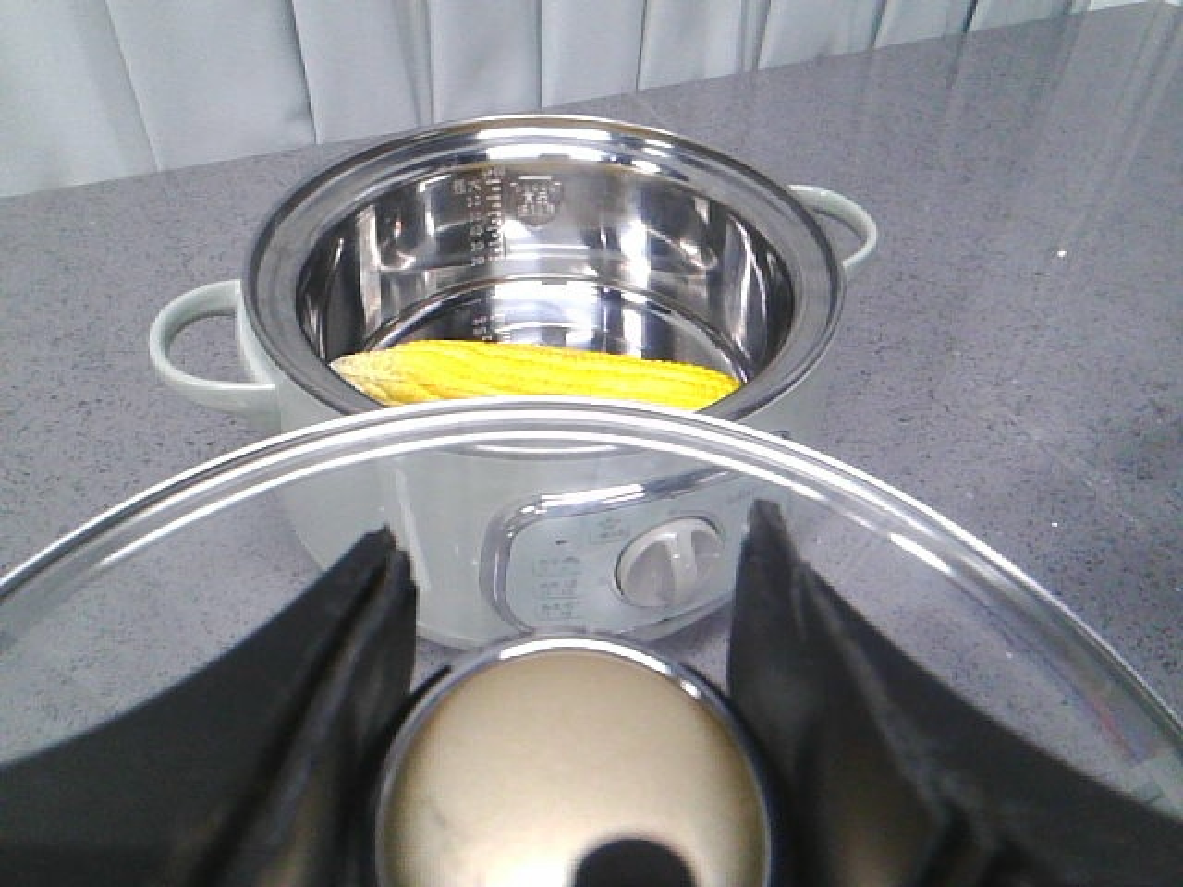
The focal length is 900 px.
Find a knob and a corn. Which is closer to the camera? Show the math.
Knob: pixel (668, 564), depth: about 30.6 cm
Corn: pixel (420, 370), depth: about 37.4 cm
Comparison: 30.6 < 37.4
Answer: knob
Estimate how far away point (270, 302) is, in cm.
33.5
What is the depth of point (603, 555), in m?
0.296
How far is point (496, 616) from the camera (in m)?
0.315
